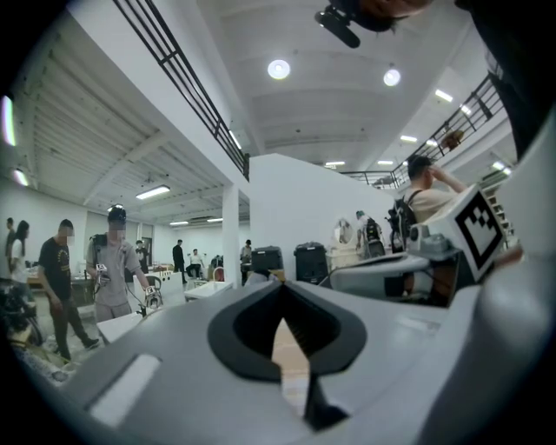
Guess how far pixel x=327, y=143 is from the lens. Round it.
around 6.0m
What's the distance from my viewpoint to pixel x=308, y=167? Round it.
around 3.4m
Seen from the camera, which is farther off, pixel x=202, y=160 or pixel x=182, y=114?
pixel x=202, y=160
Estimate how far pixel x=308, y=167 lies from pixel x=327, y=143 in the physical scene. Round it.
around 4.0m
